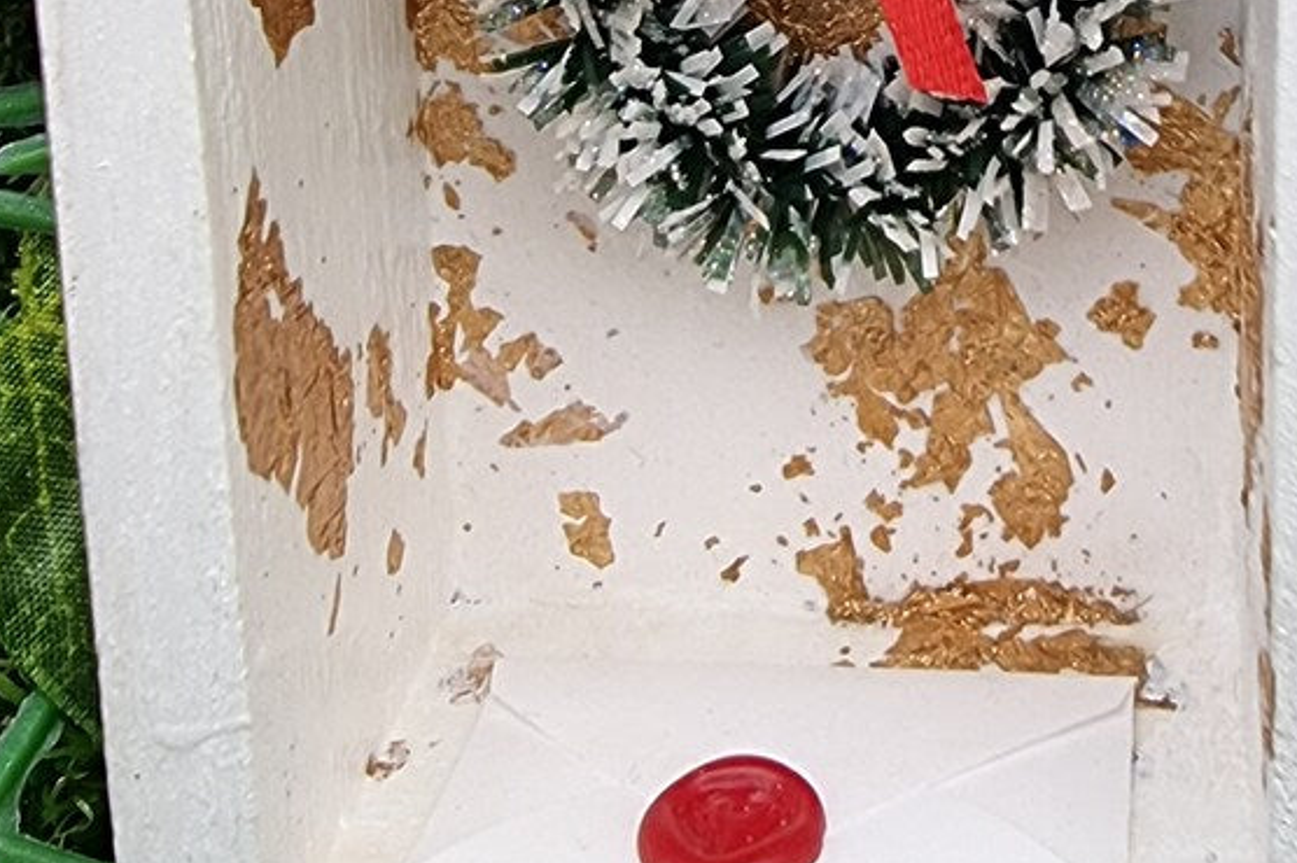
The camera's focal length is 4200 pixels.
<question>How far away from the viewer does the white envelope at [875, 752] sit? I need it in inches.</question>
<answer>Around 10.1 in.</answer>
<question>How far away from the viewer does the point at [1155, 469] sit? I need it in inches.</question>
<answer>Around 10.8 in.</answer>
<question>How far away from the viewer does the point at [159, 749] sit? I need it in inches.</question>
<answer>Around 9.2 in.</answer>
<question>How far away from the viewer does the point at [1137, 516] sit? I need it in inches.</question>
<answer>Around 10.8 in.</answer>
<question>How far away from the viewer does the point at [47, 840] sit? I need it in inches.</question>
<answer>Around 10.2 in.</answer>
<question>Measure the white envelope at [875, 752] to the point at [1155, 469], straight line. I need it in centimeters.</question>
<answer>Straight line: 2.9 cm.</answer>
